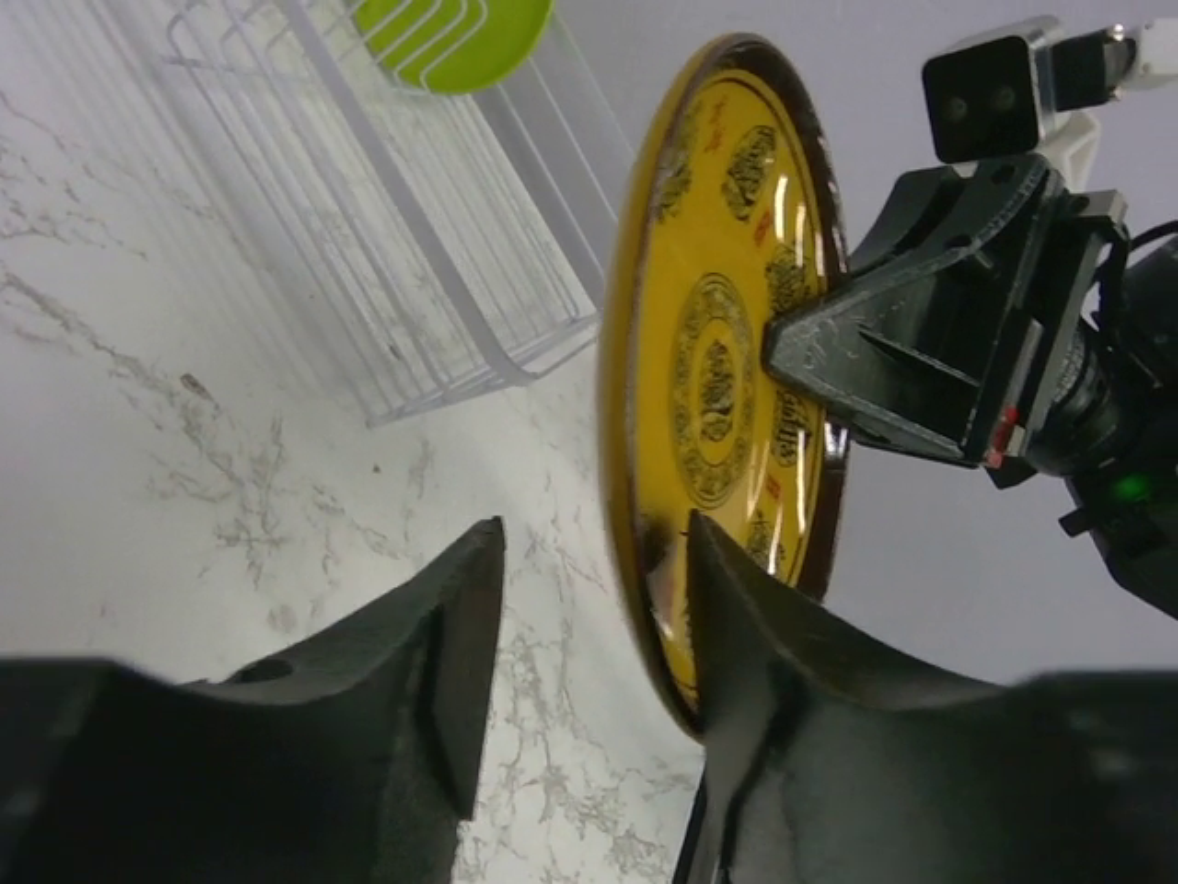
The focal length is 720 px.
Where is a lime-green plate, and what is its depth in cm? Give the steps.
Location: (451, 34)
Edge pixels: (367, 47), (534, 47)
Size in pixels = 534 - 367 = 167 px
Physical size: about 12.5 cm
Depth = focal length * physical size / size in pixels = 720 * 12.5 / 167 = 53.9 cm
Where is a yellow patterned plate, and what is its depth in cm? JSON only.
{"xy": [727, 369], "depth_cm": 17.6}
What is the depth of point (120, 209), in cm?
31.0
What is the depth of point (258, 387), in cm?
33.4
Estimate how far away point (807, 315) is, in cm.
19.9
